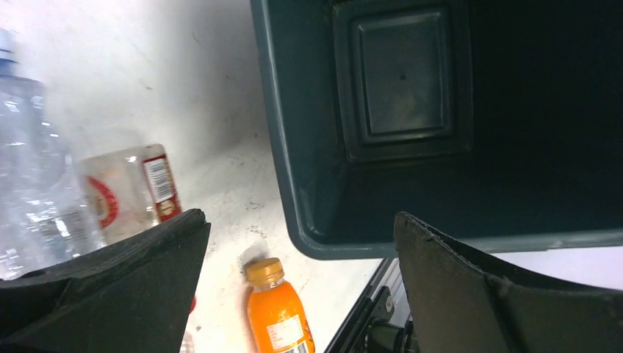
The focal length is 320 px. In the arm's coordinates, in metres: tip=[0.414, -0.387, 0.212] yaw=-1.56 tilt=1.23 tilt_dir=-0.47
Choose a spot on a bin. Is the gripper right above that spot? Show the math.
Bin: at (444, 102)
Going straight down, the gripper lands at: (155, 214)
Offset right in the image ≈ 0.397 m
Offset up in the image ≈ 0.178 m
Image right, in the arm's axes = (cos(yaw), sin(yaw)) = (cos(-1.56), sin(-1.56)) = (0.011, -1.000)
Image up, in the arm's axes = (-sin(yaw), cos(yaw)) = (1.000, 0.011)
Move = offset right × image right + offset up × image up = 0.397 × (0.011, -1.000) + 0.178 × (1.000, 0.011) = (0.182, -0.395) m
New position = tip + move = (0.414, -0.387) + (0.182, -0.395) = (0.596, -0.782) m
Length of the move = √(0.182² + (-0.395)²) = 0.435 m
Lined up (within 0.02 m)? 0.435 ≥ 0.02, so no
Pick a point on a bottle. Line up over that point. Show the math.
Bottle: at (275, 312)
Going straight down, the gripper lands at: (155, 214)
Offset right in the image ≈ 0.138 m
Offset up in the image ≈ -0.103 m
Image right, in the arm's axes = (cos(yaw), sin(yaw)) = (cos(-1.56), sin(-1.56)) = (0.011, -1.000)
Image up, in the arm's axes = (-sin(yaw), cos(yaw)) = (1.000, 0.011)
Move = offset right × image right + offset up × image up = 0.138 × (0.011, -1.000) + (-0.103) × (1.000, 0.011) = (-0.101, -0.139) m
New position = tip + move = (0.414, -0.387) + (-0.101, -0.139) = (0.313, -0.526) m
Length of the move = √((-0.101)² + (-0.139)²) = 0.172 m
Lined up to begin with (within 0.02 m)? 0.172 ≥ 0.02, so no
